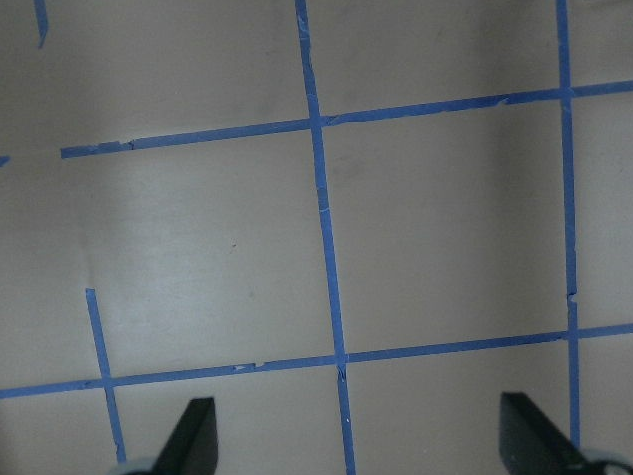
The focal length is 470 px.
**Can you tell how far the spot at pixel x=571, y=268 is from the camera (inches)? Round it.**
18 inches

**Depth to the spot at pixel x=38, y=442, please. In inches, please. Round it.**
20 inches

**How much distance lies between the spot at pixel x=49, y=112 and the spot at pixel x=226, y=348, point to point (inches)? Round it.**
11 inches

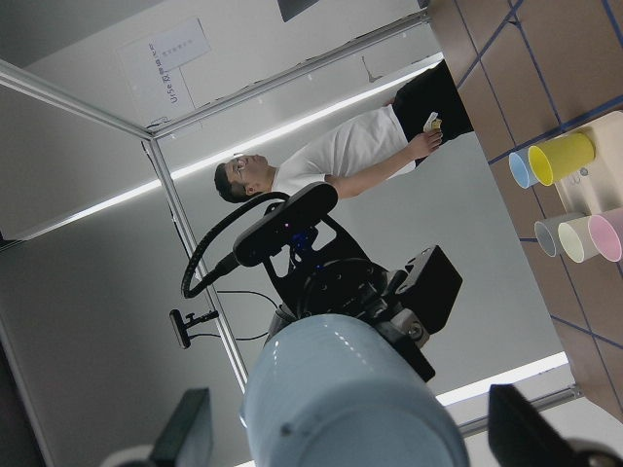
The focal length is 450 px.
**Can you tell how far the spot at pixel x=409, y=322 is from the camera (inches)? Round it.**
9 inches

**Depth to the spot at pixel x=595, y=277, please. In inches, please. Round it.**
37 inches

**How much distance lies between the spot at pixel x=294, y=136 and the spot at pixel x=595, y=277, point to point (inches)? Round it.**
71 inches

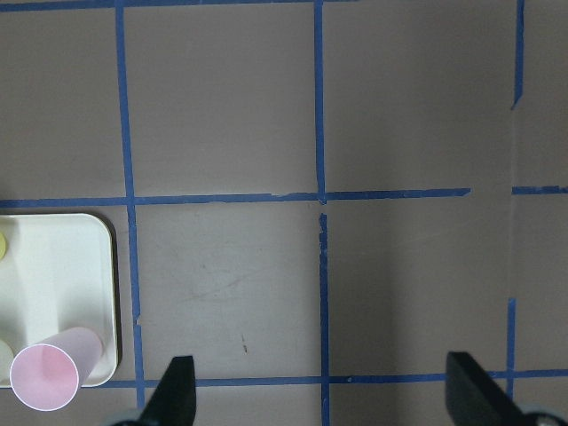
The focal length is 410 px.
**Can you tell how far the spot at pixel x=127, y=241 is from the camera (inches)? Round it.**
20 inches

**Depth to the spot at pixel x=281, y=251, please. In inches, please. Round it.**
21 inches

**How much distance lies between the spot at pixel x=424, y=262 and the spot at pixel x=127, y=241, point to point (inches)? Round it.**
15 inches

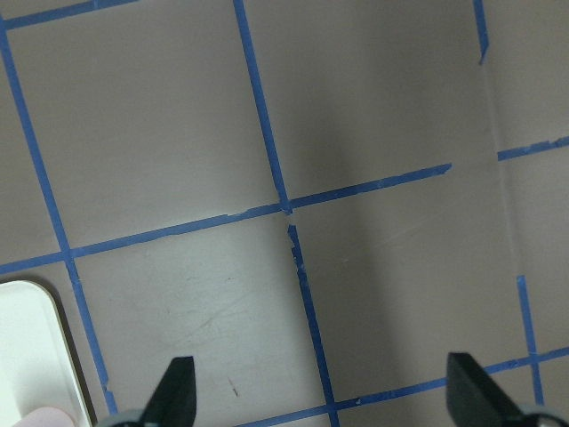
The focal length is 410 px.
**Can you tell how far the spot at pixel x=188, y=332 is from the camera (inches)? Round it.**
18 inches

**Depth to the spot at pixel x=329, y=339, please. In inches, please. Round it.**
18 inches

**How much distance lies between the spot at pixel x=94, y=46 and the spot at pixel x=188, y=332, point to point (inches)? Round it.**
12 inches

